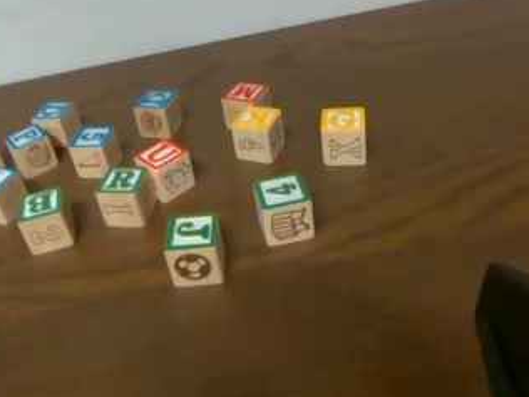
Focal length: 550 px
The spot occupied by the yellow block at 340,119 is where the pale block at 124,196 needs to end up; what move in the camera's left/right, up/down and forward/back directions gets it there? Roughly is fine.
right 150 mm, then up 52 mm, then forward 23 mm

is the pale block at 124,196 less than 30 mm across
nope

